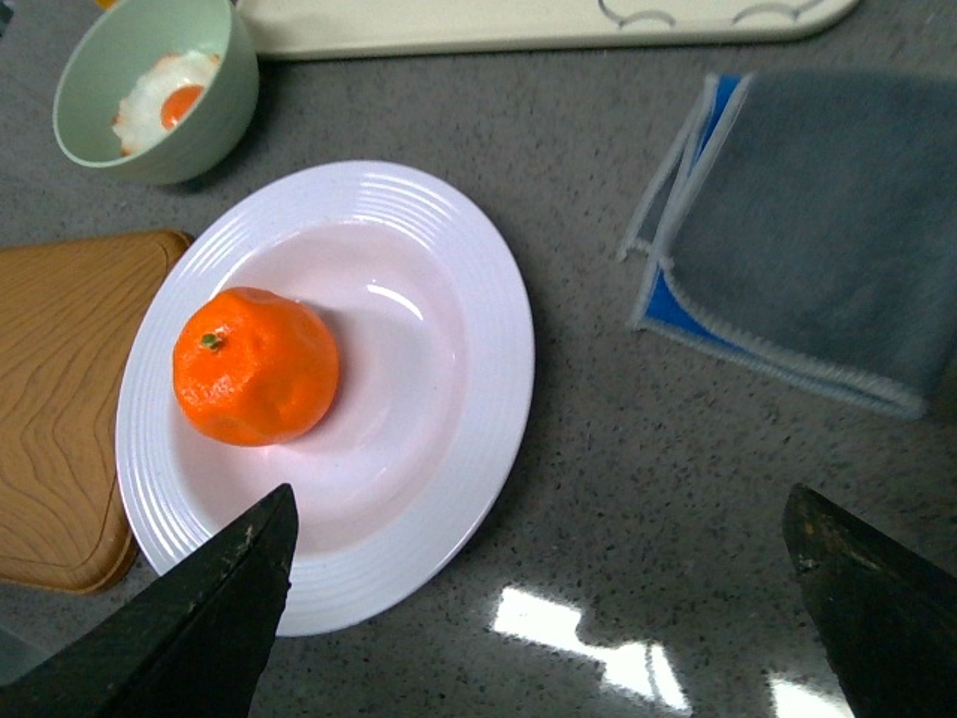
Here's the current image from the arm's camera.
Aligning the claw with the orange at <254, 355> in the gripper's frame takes 103 mm to the left and 52 mm down.
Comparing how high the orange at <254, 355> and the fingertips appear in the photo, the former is higher.
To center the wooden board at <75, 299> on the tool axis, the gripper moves 266 mm to the left and 82 mm down.
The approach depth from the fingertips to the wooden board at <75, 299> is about 269 mm.
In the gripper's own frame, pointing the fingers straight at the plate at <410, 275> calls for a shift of 43 mm to the left and 40 mm down.
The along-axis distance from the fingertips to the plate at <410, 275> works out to 203 mm.
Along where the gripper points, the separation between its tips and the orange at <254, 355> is 143 mm.
